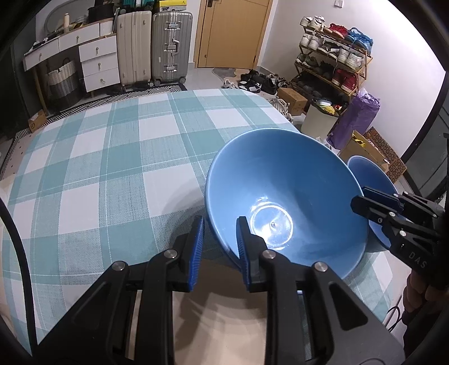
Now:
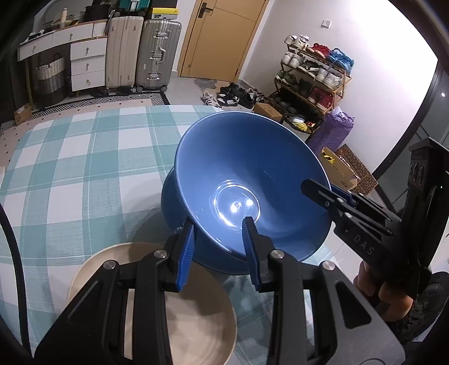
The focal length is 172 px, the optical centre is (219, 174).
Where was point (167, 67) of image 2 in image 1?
[183, 58]
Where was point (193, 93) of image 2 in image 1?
[214, 82]
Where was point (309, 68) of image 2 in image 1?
[330, 49]
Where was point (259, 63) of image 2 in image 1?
[276, 47]
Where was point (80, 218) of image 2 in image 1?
[97, 226]
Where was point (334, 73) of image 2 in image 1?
[355, 53]
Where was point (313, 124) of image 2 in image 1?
[340, 107]
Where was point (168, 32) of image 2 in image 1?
[180, 23]
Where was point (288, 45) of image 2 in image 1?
[304, 27]
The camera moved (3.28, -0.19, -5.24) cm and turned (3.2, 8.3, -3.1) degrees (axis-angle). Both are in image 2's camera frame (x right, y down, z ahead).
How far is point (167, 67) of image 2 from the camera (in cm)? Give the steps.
Same point in image 1: (183, 58)
Lens distortion: too large to triangulate
Estimated depth ≈ 135.6 cm
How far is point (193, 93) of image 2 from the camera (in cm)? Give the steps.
Same point in image 1: (214, 82)
Lens distortion: too large to triangulate
Estimated depth ≈ 168.9 cm
